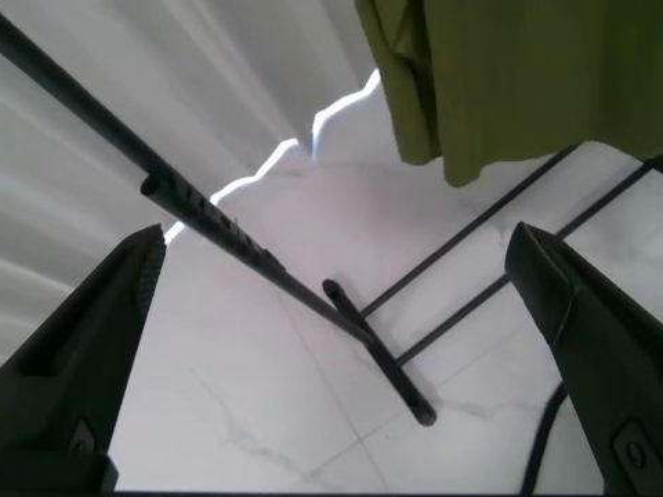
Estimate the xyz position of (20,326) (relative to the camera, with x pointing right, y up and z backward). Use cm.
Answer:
(-92.0, -23.1, -125.6)

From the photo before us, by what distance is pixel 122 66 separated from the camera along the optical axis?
0.957m

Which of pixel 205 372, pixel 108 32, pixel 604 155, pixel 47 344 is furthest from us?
pixel 205 372

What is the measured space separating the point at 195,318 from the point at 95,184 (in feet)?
1.473

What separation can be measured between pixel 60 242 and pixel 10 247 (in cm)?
12.9

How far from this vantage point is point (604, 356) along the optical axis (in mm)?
153

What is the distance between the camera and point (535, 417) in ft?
2.885

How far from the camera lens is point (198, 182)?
1313 mm

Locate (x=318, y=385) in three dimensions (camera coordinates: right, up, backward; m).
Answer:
(-0.032, -0.324, -1.055)

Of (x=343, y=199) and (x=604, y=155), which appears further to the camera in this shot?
(x=343, y=199)

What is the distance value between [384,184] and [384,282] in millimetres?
280

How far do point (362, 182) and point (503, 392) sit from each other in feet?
2.060

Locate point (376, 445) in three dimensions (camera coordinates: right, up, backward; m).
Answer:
(0.094, -0.418, -0.958)

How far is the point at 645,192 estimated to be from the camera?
97.7cm

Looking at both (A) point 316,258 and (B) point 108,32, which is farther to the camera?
(A) point 316,258

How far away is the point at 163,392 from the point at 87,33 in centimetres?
89.4

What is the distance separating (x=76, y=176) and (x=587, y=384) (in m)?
1.180

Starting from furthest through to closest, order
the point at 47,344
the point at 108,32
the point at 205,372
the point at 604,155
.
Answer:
1. the point at 205,372
2. the point at 604,155
3. the point at 108,32
4. the point at 47,344

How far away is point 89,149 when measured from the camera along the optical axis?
1012 millimetres

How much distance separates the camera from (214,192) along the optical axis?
1.373 m

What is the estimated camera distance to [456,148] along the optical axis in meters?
0.449

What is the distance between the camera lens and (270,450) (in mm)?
1034
